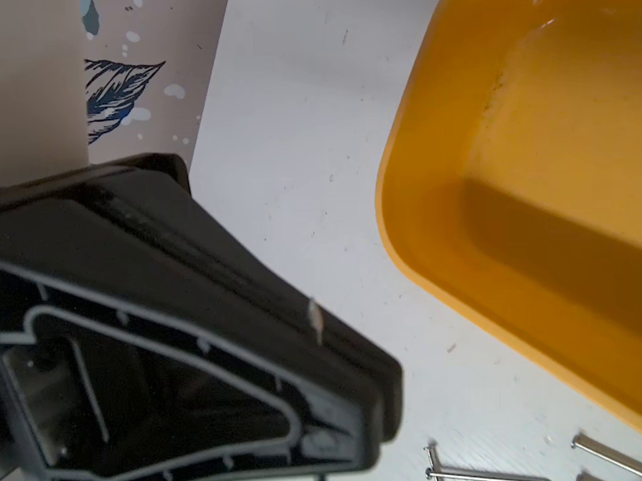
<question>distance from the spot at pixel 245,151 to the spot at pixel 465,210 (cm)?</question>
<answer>27.2</answer>
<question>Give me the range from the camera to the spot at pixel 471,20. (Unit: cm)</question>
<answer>23.1</answer>
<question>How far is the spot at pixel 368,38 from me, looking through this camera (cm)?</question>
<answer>35.9</answer>
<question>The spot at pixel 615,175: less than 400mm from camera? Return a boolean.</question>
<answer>true</answer>
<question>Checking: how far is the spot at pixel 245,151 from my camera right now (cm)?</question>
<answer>47.7</answer>
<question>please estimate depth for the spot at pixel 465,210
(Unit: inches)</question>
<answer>10.8</answer>
